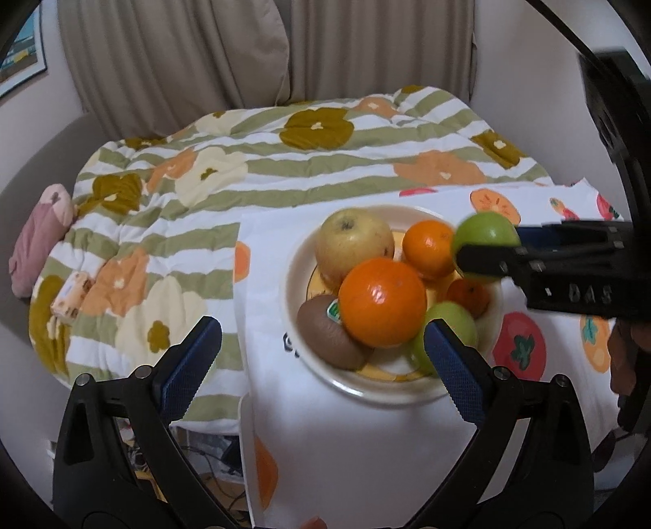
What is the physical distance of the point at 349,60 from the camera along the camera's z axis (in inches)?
37.71

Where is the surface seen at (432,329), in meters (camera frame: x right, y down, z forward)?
(0.049, 0.036, 0.101)

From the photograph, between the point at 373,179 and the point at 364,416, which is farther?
the point at 373,179

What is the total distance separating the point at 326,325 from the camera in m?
0.167

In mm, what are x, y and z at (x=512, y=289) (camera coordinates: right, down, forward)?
(204, 43, 214)

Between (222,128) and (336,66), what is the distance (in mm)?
610

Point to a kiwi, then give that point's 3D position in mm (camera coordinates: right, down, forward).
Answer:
(325, 333), at (1, 58, 166)

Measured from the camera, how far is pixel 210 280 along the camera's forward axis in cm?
49.1

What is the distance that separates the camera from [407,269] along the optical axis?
157 millimetres

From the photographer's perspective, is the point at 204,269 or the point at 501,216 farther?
the point at 204,269

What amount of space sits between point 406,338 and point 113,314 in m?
0.595

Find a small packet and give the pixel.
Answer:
(73, 296)

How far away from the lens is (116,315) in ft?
1.333

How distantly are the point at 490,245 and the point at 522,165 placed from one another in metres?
0.803

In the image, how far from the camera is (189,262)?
0.523 m

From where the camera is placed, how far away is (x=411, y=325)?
14.5 cm

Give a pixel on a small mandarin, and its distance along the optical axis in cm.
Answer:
(467, 296), 17.8 cm

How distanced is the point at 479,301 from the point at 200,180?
771mm

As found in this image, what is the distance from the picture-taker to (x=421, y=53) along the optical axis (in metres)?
0.932

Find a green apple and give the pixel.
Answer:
(452, 325)

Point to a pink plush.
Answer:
(36, 243)

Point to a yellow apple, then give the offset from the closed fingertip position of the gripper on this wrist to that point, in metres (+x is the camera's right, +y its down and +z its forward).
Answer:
[354, 243], offset (0.023, -0.039, 0.059)

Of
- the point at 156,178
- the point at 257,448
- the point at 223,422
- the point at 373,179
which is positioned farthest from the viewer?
the point at 156,178
